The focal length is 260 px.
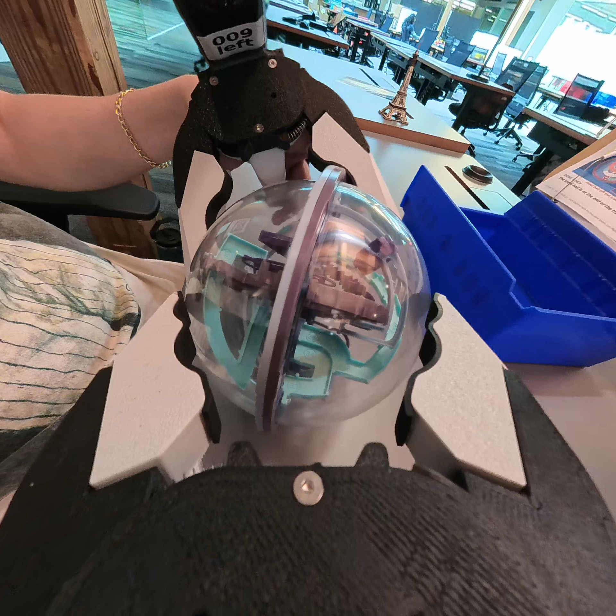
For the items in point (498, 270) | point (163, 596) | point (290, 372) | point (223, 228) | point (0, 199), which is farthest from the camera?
point (0, 199)

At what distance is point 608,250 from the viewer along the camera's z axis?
0.326 meters

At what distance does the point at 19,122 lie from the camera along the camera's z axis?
0.790 feet

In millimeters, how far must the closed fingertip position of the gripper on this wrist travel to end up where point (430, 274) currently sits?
268

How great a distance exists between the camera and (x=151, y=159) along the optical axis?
273mm

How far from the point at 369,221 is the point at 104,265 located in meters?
0.269

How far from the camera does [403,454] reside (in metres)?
0.215

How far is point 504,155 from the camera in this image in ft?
13.436

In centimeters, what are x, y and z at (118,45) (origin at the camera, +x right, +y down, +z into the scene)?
(-246.2, -341.3, 335.9)

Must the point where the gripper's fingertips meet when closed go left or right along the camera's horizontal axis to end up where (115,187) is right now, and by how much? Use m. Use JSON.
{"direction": "left", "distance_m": 0.301}

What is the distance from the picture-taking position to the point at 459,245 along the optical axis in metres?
0.300

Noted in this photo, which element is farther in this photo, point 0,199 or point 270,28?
point 270,28

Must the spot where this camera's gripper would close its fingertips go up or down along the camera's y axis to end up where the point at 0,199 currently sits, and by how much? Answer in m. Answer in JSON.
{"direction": "up", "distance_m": 0.122}

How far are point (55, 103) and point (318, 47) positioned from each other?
312.4 centimetres

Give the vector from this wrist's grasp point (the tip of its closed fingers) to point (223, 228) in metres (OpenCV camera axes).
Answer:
(-0.042, -0.025, -0.023)

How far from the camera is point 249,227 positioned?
12.4 cm

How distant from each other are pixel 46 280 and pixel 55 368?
71 mm

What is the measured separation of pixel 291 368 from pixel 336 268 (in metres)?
0.046

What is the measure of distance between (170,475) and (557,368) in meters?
0.430

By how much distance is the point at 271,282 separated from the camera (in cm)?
10.9

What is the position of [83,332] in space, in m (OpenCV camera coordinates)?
(-0.178, 0.019, 0.205)

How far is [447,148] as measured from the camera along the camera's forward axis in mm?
865

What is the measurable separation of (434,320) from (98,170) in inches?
14.06

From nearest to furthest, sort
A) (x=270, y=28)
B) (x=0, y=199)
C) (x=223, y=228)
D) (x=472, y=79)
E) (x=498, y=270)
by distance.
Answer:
(x=223, y=228)
(x=498, y=270)
(x=0, y=199)
(x=270, y=28)
(x=472, y=79)

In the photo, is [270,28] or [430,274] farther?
[270,28]

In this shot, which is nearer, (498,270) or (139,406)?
(139,406)

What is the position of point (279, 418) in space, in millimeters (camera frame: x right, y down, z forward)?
(-13, 51, 119)
